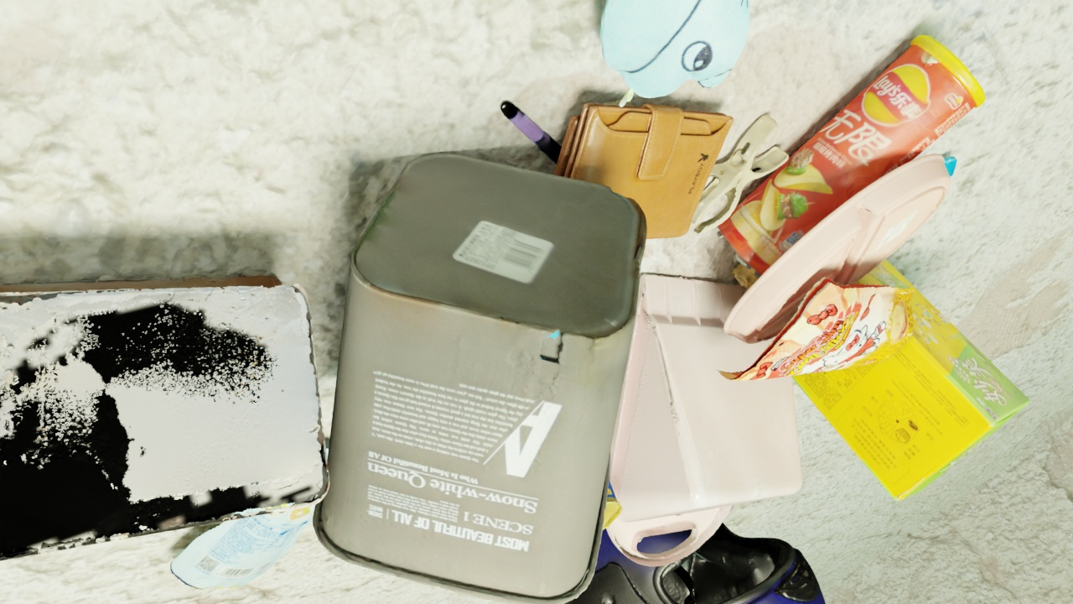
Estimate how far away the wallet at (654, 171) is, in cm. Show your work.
Edges: (566, 126), (706, 182)
True size parallel to the image plane ≈ 10.7 cm
Size in the image = √((706 − 566)² + (182 − 126)²) = 151 px
Focal length ≈ 770 px
Depth = focal length × true size ÷ size in the image = 770 × 10.7 ÷ 151 = 54.6 cm
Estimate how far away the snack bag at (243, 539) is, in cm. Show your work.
Edges: (175, 576), (316, 501)
True size parallel to the image plane ≈ 14.5 cm
Size in the image = √((316 − 175)² + (576 − 501)²) = 160 px
Depth = focal length × true size ÷ size in the image = 770 × 14.5 ÷ 160 = 69.8 cm
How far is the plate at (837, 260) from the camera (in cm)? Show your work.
Edges: (726, 333), (947, 162)
True size parallel to the image plane ≈ 24.4 cm
Size in the image = √((947 − 726)² + (333 − 162)²) = 279 px
Depth = focal length × true size ÷ size in the image = 770 × 24.4 ÷ 279 = 67.3 cm
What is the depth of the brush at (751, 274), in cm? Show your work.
Edges: (735, 278), (954, 156)
True size parallel to the image plane ≈ 24.2 cm
Size in the image = √((954 − 735)² + (278 − 156)²) = 251 px
Depth = focal length × true size ÷ size in the image = 770 × 24.2 ÷ 251 = 74.2 cm
